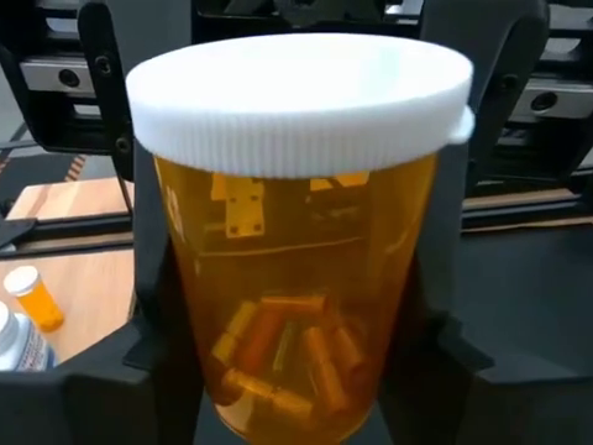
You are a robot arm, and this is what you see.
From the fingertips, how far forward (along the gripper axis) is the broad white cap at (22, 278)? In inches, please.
Approximately 7.4 in.
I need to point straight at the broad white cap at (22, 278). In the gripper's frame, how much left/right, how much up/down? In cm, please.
Move the gripper 18.8 cm to the left and 9.3 cm down.
